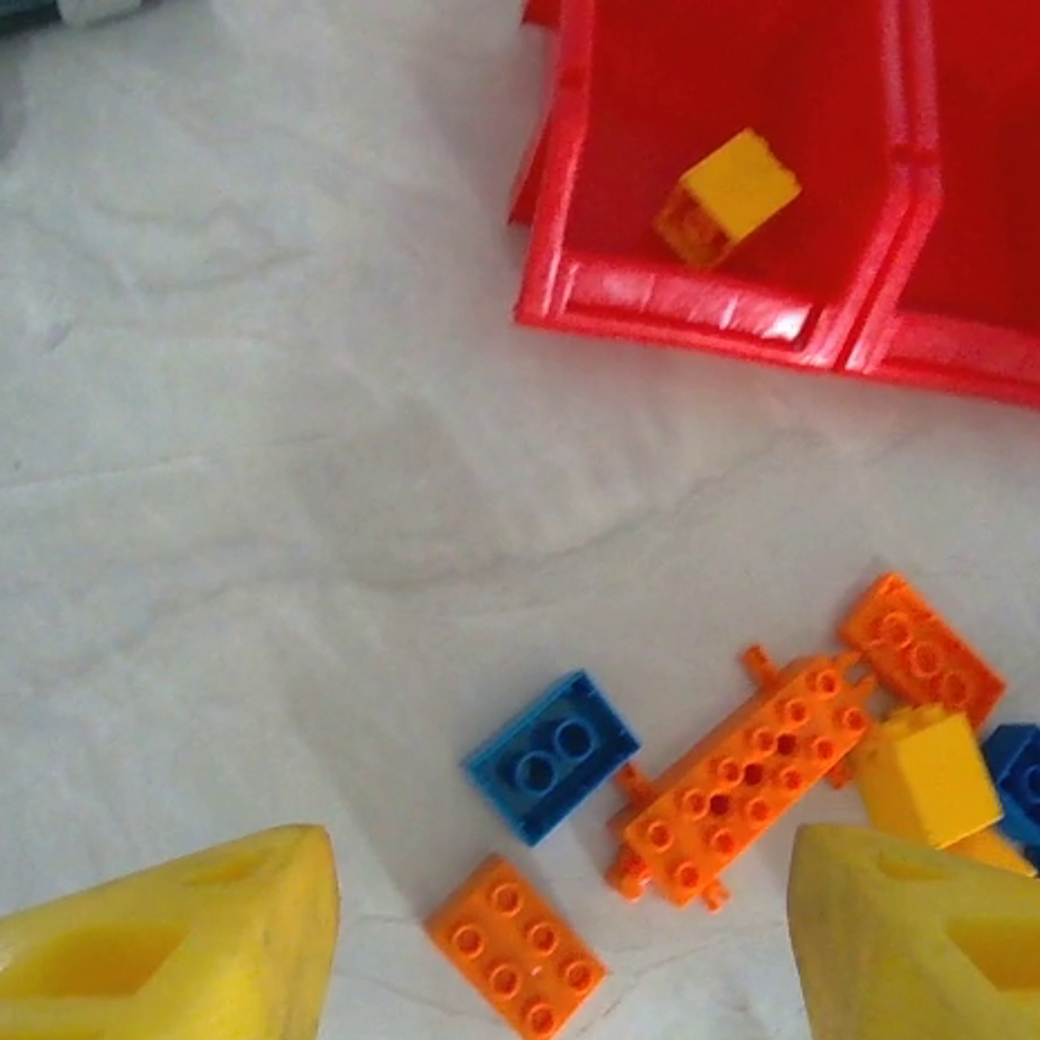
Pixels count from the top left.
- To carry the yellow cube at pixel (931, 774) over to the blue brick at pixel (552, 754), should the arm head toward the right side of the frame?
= no
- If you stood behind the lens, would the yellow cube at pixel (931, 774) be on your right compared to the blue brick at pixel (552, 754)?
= yes
